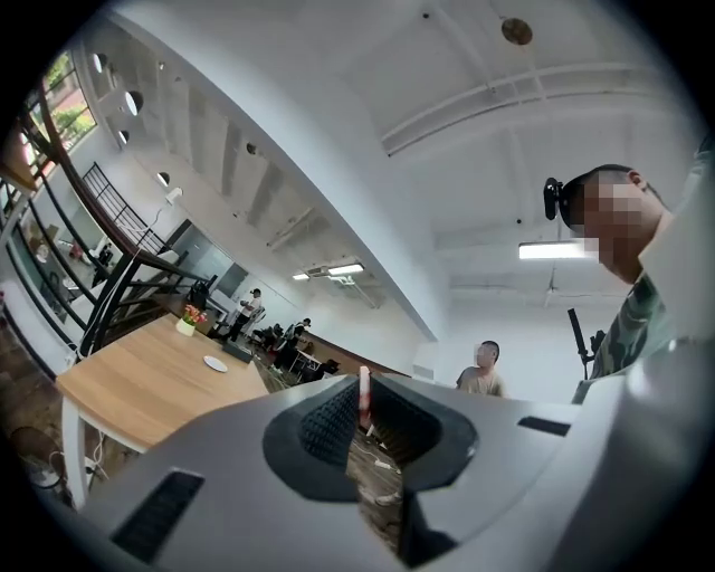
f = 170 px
Q1. Point column 391, row 356 is how far from the camera? Give it in m. Leave out the unit.
A1. 3.46

Q2. Is point column 423, row 187 nearer the camera than the plate is?
A2. No

